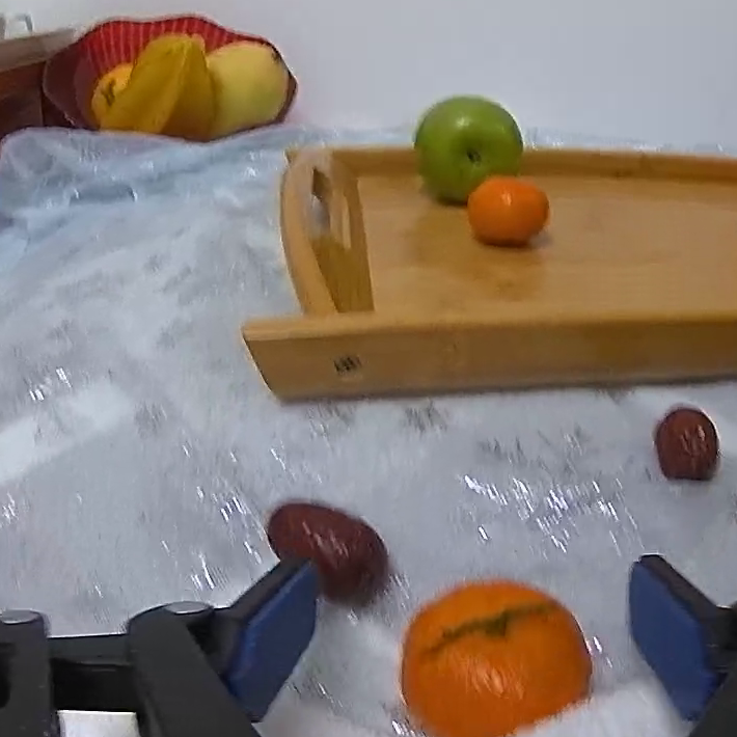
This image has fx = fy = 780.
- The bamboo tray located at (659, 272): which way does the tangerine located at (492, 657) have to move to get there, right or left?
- Right
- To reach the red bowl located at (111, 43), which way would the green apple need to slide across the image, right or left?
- Left
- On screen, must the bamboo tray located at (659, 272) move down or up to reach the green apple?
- Up
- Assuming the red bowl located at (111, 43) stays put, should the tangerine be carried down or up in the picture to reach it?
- Up
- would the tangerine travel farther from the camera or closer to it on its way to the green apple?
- Farther
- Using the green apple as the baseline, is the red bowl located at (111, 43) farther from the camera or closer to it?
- Farther
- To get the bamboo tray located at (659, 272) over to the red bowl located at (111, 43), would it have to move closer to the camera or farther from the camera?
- Farther
